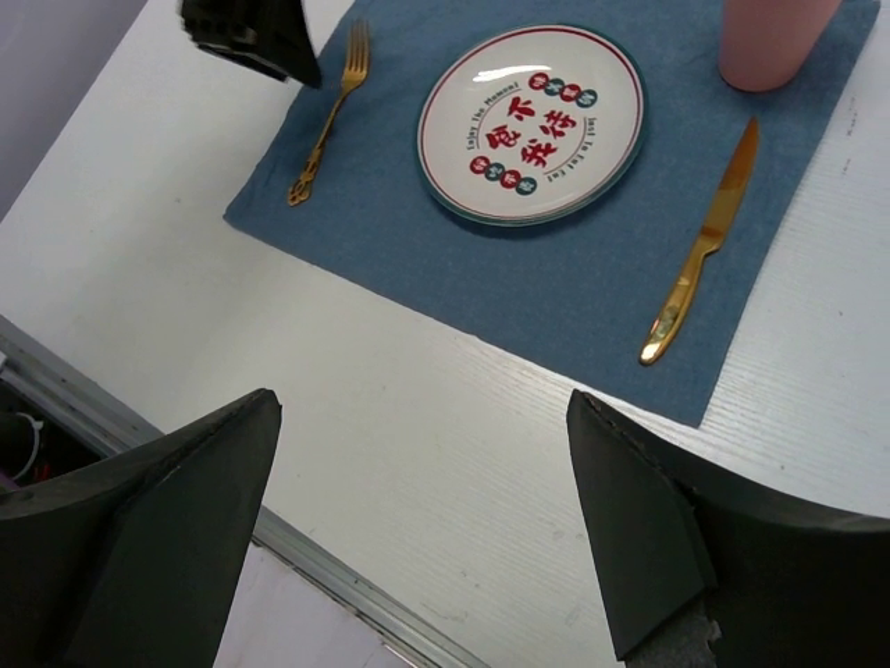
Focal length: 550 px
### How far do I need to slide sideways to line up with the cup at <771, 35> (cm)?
right 23.2 cm

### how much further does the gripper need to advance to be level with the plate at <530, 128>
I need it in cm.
36.7 cm

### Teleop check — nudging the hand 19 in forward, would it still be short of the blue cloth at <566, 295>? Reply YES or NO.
NO

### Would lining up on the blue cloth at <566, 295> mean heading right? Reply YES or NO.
YES

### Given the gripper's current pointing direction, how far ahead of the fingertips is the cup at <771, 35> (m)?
0.324 m

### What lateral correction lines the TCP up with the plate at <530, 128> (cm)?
right 7.9 cm

